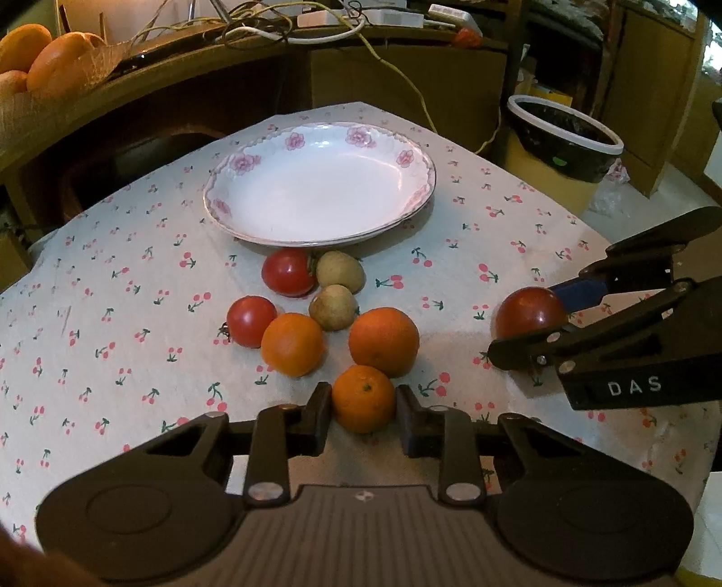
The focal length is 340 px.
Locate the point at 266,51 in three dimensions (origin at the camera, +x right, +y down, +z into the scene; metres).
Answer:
(-0.116, -0.312, 0.300)

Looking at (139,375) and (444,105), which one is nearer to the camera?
(139,375)

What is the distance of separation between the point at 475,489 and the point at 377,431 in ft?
0.34

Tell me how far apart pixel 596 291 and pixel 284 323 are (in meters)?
0.17

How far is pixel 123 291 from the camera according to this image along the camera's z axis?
0.692 feet

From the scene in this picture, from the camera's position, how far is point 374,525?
5.1 cm

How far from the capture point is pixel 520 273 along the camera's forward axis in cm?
22.0

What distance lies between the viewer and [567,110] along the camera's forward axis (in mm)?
570

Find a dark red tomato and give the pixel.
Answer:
(530,313)

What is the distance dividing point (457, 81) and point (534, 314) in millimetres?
533

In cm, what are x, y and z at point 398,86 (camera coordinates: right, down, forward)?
(5.5, -35.1, 43.3)

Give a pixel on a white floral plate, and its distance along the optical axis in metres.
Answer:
(419, 180), 0.246 metres

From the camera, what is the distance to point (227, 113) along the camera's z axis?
388 millimetres

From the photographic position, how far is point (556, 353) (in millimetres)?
126

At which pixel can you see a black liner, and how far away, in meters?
(562, 143), 0.461 meters

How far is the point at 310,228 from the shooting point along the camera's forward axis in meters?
0.24

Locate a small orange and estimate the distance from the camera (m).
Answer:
[363,398], 0.143 m

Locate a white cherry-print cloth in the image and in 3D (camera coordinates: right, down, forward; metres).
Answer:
[113, 316], at (-0.184, 0.002, 0.197)

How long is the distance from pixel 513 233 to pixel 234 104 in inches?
16.57

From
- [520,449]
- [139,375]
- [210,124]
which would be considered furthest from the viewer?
[210,124]

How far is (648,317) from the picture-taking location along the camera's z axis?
89 millimetres

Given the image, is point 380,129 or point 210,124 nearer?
point 380,129
